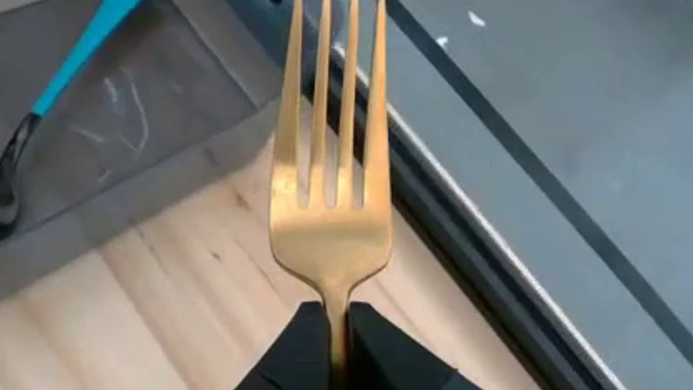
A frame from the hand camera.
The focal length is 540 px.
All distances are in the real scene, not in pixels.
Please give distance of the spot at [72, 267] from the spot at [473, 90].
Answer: Approximately 147.9 cm
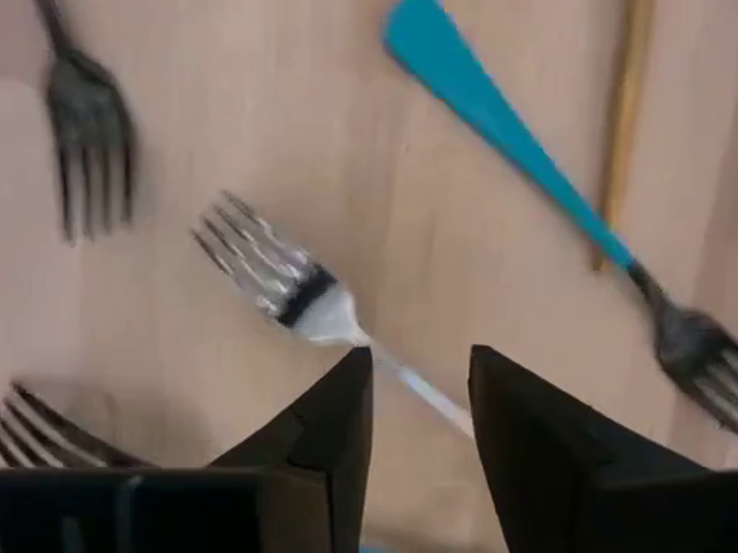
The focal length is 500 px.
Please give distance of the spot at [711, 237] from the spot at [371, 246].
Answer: Approximately 11.8 cm
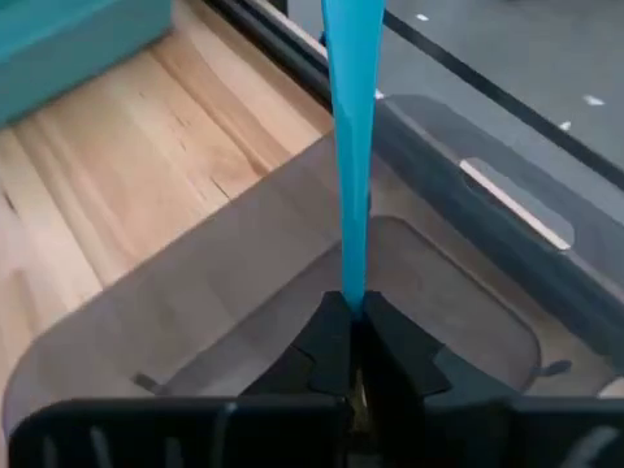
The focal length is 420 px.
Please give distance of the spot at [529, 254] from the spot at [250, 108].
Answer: Approximately 20.1 cm
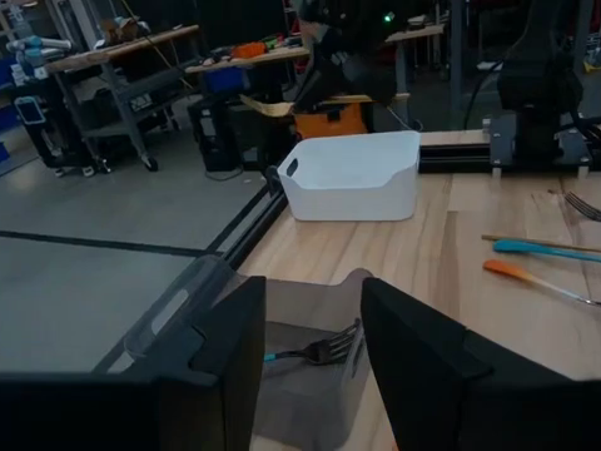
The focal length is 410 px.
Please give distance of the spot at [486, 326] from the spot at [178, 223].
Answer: Approximately 235.0 cm
